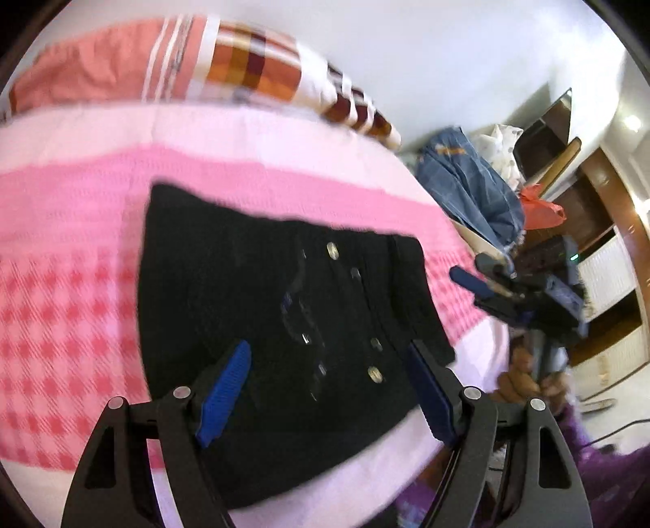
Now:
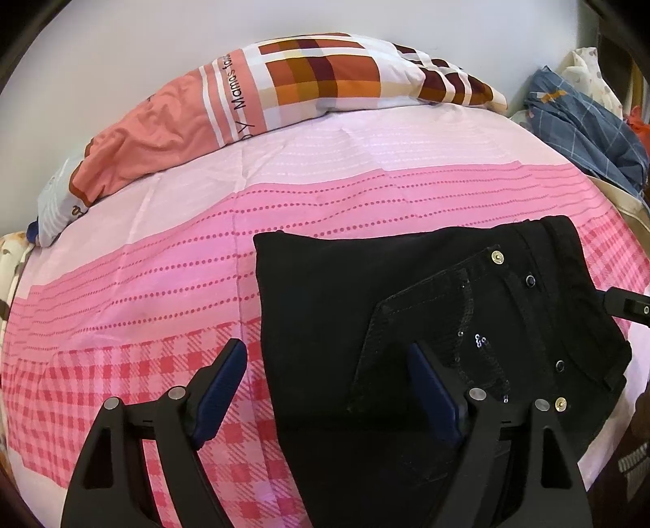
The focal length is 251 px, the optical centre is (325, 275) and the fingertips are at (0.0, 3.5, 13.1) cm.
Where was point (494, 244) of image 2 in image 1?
[333, 242]
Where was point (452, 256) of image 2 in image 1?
[296, 240]
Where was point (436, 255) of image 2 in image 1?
[284, 236]
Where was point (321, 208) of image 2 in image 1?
[202, 179]
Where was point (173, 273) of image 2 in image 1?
[70, 200]
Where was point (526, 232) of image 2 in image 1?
[365, 239]
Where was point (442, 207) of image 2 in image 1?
[299, 206]
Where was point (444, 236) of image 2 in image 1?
[292, 223]
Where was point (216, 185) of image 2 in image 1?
[127, 132]
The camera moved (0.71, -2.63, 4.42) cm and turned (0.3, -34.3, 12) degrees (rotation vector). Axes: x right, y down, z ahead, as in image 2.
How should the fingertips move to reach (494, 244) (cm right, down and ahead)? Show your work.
Same point in image 1: (333, 242)
Lens distortion: too large to triangulate
Depth ≈ 14.1 cm
Right of the camera ≈ 11.4 cm
Down from the camera ≈ -2.1 cm
From the fingertips = (right, down, depth) − fingertips = (11.4, -2.1, 14.1) − (0.0, 3.5, 13.1) = (11.4, -5.6, 1.0) cm
If I closed now, would that point be between the fingertips? no
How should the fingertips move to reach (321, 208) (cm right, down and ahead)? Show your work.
Same point in image 1: (202, 179)
Lens distortion: too large to triangulate
Depth ≈ 21.8 cm
Right of the camera = (x − centre x) × depth / focal length = (321 − 325) × 21.8 / 251 = -0.3 cm
Down from the camera = (y − centre y) × depth / focal length = (208 − 275) × 21.8 / 251 = -5.8 cm
From the fingertips = (right, down, depth) − fingertips = (-0.3, -5.8, 21.8) − (0.0, 3.5, 13.1) = (-0.3, -9.3, 8.7) cm
If I closed now, would that point be between the fingertips? no
